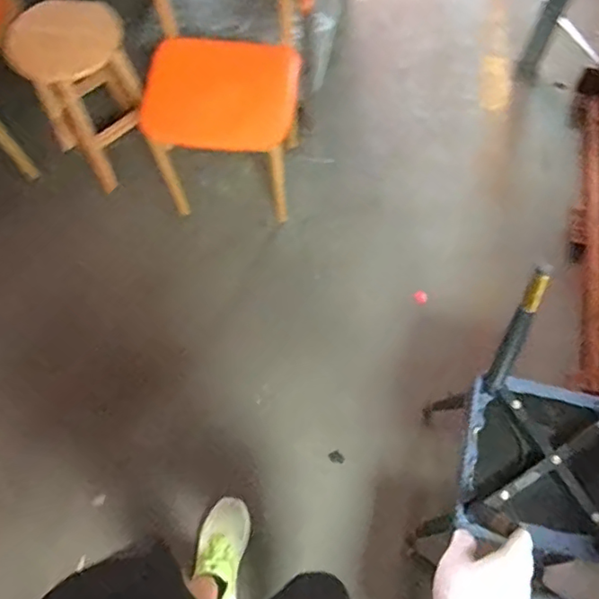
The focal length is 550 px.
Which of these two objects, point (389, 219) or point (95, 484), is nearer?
point (95, 484)

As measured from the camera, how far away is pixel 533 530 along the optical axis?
96.4 centimetres

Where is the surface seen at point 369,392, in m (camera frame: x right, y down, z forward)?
(0.195, 0.258, 1.504)

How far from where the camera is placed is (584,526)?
939 mm

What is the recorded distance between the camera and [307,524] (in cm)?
139.9

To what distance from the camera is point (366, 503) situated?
1.41 m

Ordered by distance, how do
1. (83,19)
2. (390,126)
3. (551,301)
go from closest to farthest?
(83,19), (551,301), (390,126)

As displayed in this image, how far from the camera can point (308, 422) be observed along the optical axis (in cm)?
151.1

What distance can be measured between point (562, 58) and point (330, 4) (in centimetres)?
80.5

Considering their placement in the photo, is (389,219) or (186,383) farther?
(389,219)

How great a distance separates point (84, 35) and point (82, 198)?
0.55 m

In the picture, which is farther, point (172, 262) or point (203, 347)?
point (172, 262)

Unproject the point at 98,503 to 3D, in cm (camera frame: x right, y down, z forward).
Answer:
(-53.7, 54.7, 150.2)

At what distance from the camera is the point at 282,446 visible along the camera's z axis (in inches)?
59.01

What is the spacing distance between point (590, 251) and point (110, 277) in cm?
140.2

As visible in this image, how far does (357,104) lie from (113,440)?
133.9 centimetres

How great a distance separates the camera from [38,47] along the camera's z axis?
1520mm

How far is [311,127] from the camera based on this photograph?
1.88m

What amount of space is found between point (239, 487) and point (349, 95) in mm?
1331

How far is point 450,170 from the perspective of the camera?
5.915 ft

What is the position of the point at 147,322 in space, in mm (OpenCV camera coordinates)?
(-437, 69, 1622)

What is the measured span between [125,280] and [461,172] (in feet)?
3.64

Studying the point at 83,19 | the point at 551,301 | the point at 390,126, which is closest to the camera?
the point at 83,19
